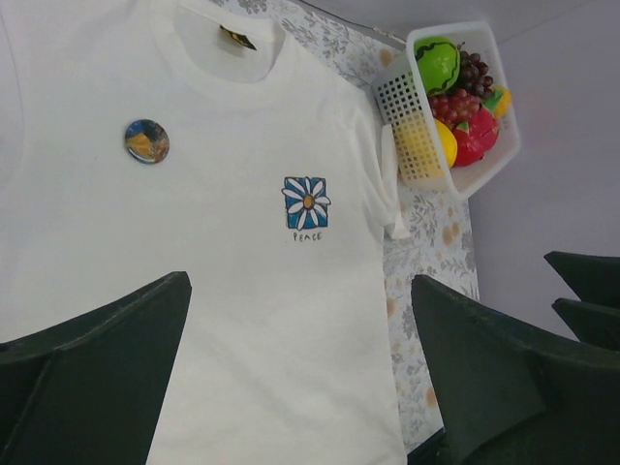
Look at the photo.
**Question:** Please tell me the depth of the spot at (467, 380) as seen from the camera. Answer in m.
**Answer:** It's about 0.099 m away.

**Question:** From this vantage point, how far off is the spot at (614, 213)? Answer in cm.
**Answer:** 68.3 cm or so.

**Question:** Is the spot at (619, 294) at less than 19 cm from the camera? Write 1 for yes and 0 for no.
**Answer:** 0

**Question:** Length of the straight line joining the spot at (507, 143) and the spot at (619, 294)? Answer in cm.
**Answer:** About 47.0 cm, straight-line.

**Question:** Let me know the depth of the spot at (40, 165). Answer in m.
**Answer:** It's 0.316 m away.

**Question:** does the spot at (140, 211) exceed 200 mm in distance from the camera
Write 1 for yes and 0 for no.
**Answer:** 1

